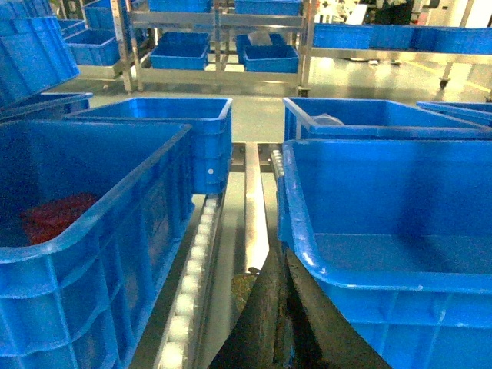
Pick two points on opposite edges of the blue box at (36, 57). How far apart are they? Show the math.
True span ≈ 19.0 cm
Endpoints: (33, 19), (39, 92)
Apparent span = sqrt((39 - 33)^2 + (92 - 19)^2) = 73 px
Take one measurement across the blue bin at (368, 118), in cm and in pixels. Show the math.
True span ≈ 40.1 cm
Endpoints: (285, 119), (456, 118)
Apparent span = sqrt((456 - 285)^2 + (119 - 118)^2) = 171 px
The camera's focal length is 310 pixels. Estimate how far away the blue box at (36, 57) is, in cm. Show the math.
Depth = focal length * true span / apparent span = 310 * 19.0 / 73 = 80.7 cm
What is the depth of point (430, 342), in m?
0.182
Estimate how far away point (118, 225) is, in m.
0.259
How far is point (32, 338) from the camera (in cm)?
19.4
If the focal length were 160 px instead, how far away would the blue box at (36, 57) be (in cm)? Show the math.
Depth = focal length * true span / apparent span = 160 * 19.0 / 73 = 41.6 cm
